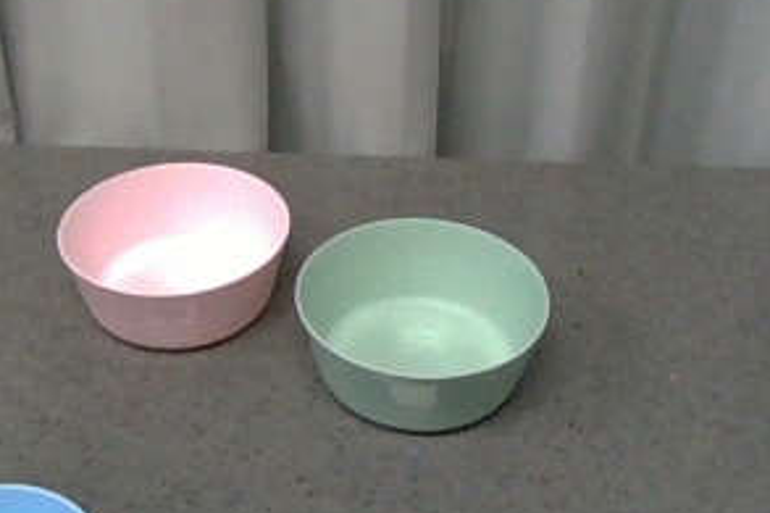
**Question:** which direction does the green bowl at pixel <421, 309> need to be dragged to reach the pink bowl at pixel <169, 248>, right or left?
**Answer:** left

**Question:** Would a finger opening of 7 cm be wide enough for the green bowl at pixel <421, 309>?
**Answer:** no

